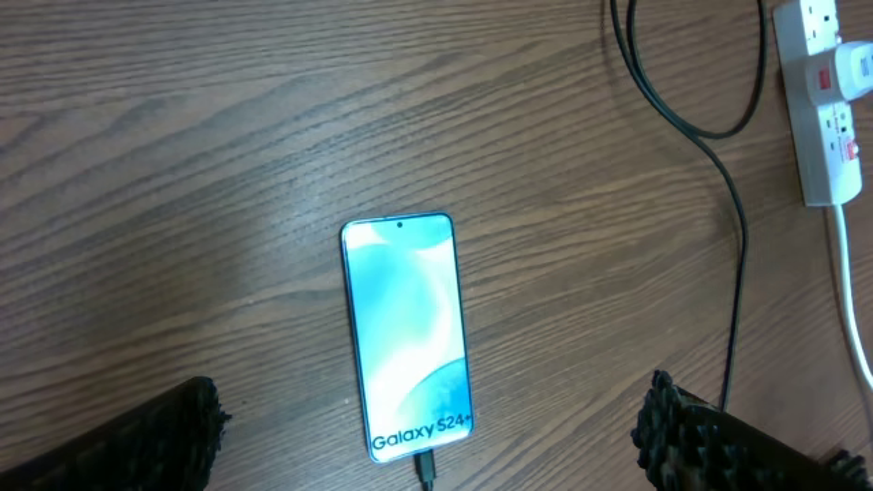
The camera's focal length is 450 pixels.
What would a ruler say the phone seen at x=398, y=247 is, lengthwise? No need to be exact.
The actual length of the phone seen at x=398, y=247 is close to 157mm.
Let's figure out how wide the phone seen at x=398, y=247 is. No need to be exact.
From the image, the width of the phone seen at x=398, y=247 is estimated at 74mm.
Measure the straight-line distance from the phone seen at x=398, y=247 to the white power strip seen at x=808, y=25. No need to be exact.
A string stretched from the phone seen at x=398, y=247 to the white power strip seen at x=808, y=25 would measure 445mm.
